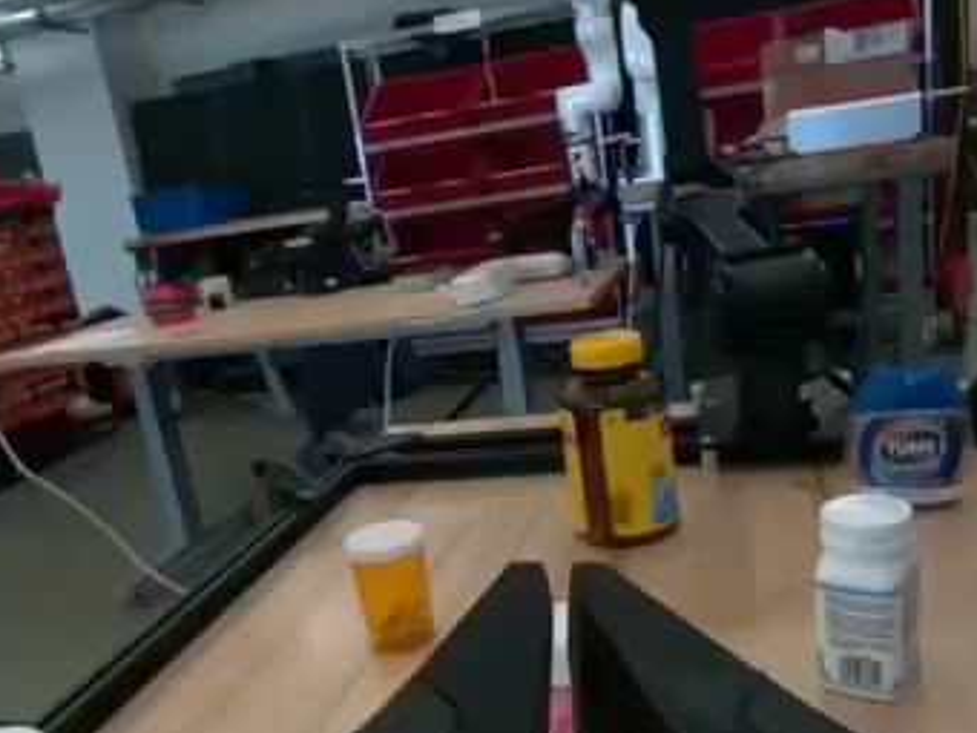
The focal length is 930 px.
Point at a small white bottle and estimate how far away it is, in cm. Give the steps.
Position in the image: (866, 524)
Endpoints: (867, 495), (867, 697)
Span in pixels = 697 - 495 = 202 px
True span: about 9.3 cm
Depth = focal length * true span / span in pixels = 930 * 9.3 / 202 = 42.8 cm
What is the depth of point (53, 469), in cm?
467.9
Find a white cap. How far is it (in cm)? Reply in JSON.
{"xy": [380, 541], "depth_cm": 52.1}
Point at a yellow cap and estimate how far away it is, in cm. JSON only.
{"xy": [610, 352], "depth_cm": 62.2}
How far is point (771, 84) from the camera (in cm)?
296.1
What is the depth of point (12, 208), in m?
4.711
